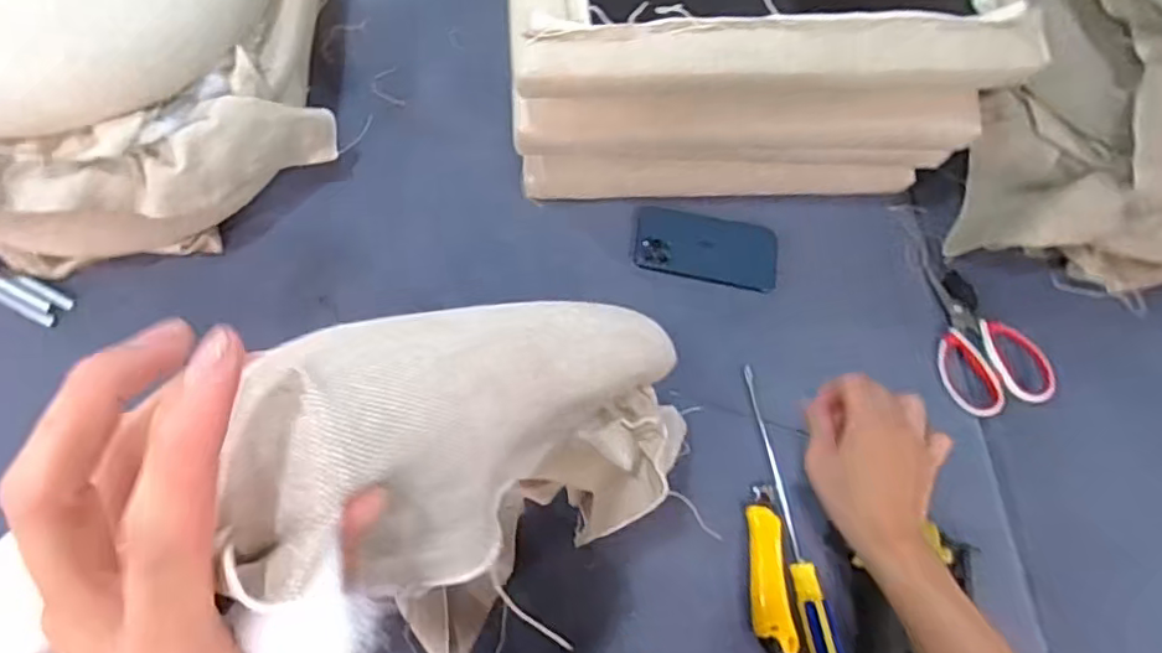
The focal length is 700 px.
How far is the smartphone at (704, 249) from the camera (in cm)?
81.6
